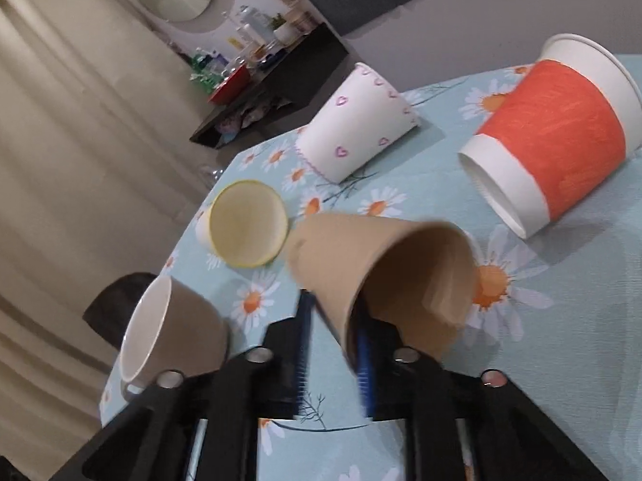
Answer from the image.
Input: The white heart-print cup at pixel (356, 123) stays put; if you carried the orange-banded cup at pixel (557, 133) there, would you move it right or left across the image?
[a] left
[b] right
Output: [a]
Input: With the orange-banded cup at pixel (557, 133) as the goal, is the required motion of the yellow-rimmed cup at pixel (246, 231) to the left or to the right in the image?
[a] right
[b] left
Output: [a]
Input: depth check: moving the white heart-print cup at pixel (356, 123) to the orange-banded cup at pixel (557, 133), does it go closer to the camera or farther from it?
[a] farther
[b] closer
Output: [b]
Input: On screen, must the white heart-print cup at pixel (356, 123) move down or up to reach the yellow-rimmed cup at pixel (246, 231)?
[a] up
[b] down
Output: [b]
